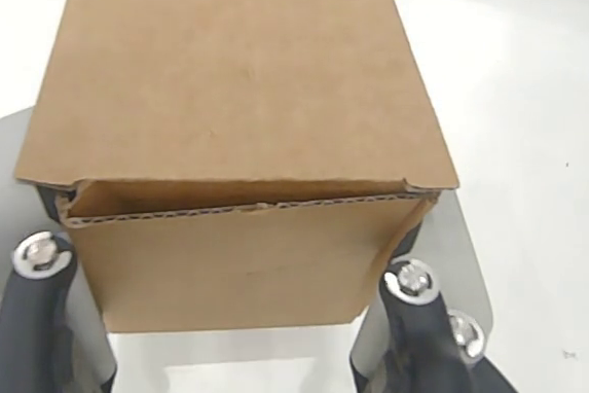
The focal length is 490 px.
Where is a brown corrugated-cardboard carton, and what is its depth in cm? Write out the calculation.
Pixel: (237, 132)
Edge pixels: (27, 136), (442, 136)
Size in the image = 442 − 27 = 415 px
Physical size ≈ 8.4 cm
Distance = focal length × physical size / size in the image = 490 × 8.4 / 415 = 9.9 cm
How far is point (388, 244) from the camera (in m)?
0.109
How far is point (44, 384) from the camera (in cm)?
7.4
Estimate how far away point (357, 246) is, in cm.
10.8
